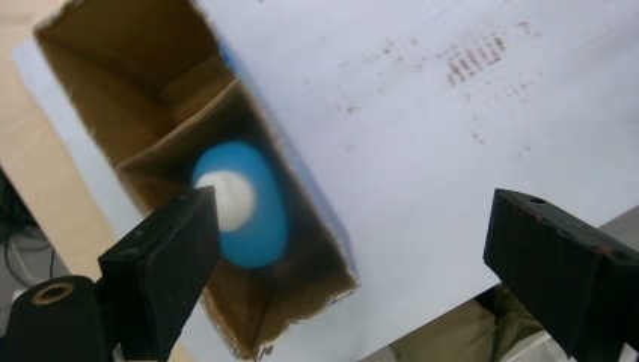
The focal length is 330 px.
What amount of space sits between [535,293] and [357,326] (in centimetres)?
33.2

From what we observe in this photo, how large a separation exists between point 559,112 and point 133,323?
0.447 meters

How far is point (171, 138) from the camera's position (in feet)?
0.699

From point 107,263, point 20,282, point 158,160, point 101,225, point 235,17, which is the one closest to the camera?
point 107,263

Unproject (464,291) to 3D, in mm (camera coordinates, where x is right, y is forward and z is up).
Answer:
(169, 379, -128)

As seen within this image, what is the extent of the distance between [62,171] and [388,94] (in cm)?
38.8

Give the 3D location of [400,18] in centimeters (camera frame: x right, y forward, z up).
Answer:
(8.8, 35.8, 17.9)

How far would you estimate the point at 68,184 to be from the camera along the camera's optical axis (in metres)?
0.383

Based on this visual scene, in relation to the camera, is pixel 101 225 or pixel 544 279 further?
pixel 101 225

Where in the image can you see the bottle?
[243, 202]

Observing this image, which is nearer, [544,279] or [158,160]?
[544,279]

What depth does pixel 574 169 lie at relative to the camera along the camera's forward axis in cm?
37.3

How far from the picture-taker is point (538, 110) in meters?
0.368

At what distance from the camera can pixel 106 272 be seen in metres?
0.061

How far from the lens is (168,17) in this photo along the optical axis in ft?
0.876

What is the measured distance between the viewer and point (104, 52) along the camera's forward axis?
0.256 m

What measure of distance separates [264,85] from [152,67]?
0.110 meters

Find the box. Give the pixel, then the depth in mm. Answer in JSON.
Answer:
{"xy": [302, 210], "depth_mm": 361}

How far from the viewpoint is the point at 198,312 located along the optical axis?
38.5cm
